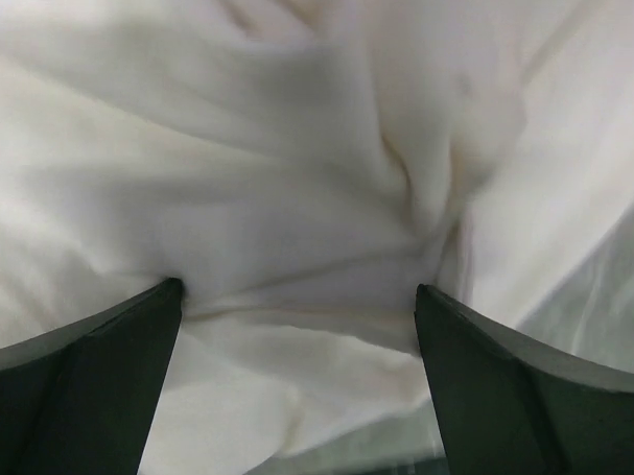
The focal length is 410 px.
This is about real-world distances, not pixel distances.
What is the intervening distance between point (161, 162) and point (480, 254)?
0.119m

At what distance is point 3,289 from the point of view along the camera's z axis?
129 mm

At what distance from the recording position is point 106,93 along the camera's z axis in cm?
11.4

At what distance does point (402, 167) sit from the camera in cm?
13.8

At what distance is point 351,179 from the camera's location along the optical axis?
0.136 metres

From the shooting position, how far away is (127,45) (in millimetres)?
107

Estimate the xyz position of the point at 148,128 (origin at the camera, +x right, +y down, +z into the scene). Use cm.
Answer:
(-5.1, -3.3, 12.3)

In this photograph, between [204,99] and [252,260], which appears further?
[252,260]

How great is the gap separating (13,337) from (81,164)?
6.5 centimetres

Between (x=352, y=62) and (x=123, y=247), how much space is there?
0.094 metres

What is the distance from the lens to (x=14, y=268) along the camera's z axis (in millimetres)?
128

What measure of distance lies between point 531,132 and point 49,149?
0.510 feet

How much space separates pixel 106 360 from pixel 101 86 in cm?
7.4

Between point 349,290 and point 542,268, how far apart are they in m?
0.084

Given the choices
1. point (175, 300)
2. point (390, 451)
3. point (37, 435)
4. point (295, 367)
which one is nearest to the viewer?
point (37, 435)

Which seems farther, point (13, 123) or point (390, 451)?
point (390, 451)

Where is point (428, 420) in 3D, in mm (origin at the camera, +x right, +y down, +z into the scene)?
(64, 105, 232)

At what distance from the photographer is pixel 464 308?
4.57 inches

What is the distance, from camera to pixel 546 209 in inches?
6.29

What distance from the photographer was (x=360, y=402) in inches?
7.30

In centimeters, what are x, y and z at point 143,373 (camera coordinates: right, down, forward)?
(-5.0, 3.9, 11.7)

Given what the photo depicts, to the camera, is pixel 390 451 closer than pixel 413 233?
No

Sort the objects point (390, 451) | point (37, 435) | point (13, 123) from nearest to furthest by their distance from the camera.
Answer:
point (37, 435)
point (13, 123)
point (390, 451)
